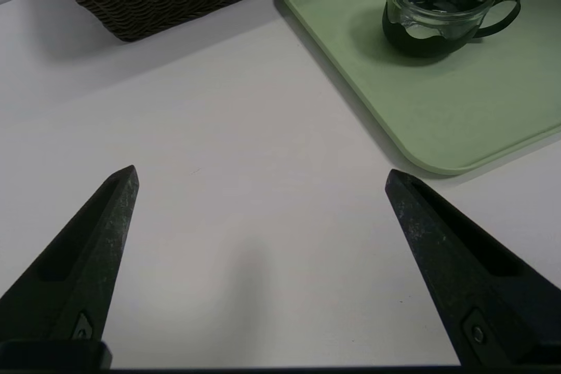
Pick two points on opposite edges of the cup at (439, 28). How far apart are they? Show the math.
True size ≈ 9.4 cm
Endpoints: (383, 28), (504, 28)
Apparent size = 504 - 383 = 121 px
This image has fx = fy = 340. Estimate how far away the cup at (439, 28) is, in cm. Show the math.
Distance from the camera = focal length · true size / apparent size = 340 · 9.4 / 121 = 26.4 cm
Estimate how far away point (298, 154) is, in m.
0.26
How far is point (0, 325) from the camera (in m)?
0.06
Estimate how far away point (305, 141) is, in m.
0.27
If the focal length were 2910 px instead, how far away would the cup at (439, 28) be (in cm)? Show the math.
Distance from the camera = focal length · true size / apparent size = 2910 · 9.4 / 121 = 226.1 cm
